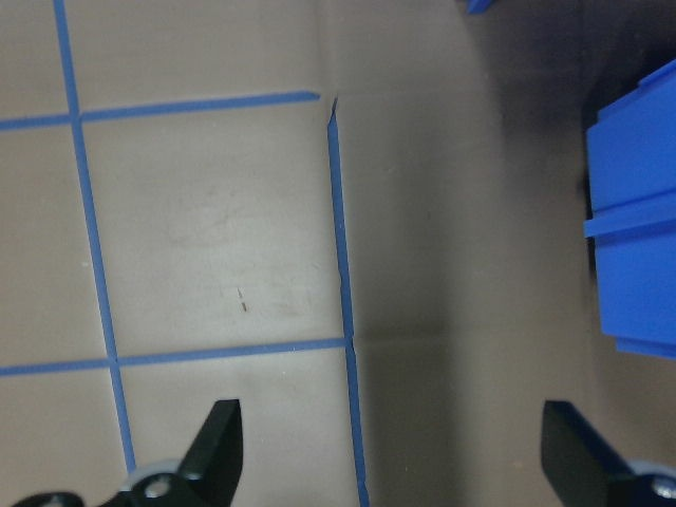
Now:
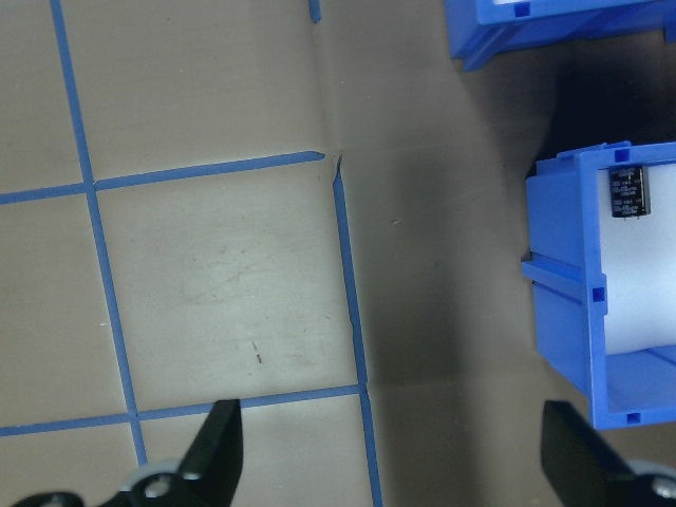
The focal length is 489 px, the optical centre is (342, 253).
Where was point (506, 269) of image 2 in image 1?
[501, 224]
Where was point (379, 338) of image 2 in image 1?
[368, 290]
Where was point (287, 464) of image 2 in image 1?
[269, 416]
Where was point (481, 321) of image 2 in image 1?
[473, 277]
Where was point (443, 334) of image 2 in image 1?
[433, 288]
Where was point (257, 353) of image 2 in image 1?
[242, 301]
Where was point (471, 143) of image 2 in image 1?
[472, 90]
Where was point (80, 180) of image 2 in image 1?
[66, 110]
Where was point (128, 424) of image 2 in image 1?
[107, 370]
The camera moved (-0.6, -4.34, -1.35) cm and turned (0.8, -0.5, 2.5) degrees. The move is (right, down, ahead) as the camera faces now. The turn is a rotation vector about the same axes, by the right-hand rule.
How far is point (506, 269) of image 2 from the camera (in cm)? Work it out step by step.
Match in image 1: (501, 224)
Lens distortion: small
With the camera's turn undone = (501, 224) rotated by (-0.8, 0.5, -2.5) degrees = (504, 224)
Shift in y = 224 - 269 = -45 px
Pixels from centre = 224 - 253 = -29 px
Depth = (focal length * move down - pixels from centre * move ahead) / shift = (489 * (-4.34) - (-29) * (-1.35)) / (-45) = (-2122.26 - 39.15) / (-45) = -2161.41 / (-45) = 48.0 cm
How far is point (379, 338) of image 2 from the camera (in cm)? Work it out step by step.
Match in image 1: (368, 290)
Lens distortion: small
With the camera's turn undone = (368, 290) rotated by (-0.8, 0.5, -2.5) degrees = (374, 296)
Shift in y = 296 - 338 = -42 px
Pixels from centre = 296 - 253 = 43 px
Depth = (focal length * move down - pixels from centre * move ahead) / shift = (489 * (-4.34) - 43 * (-1.35)) / (-42) = (-2122.26 - (-58.05)) / (-42) = -2064.21 / (-42) = 49.1 cm
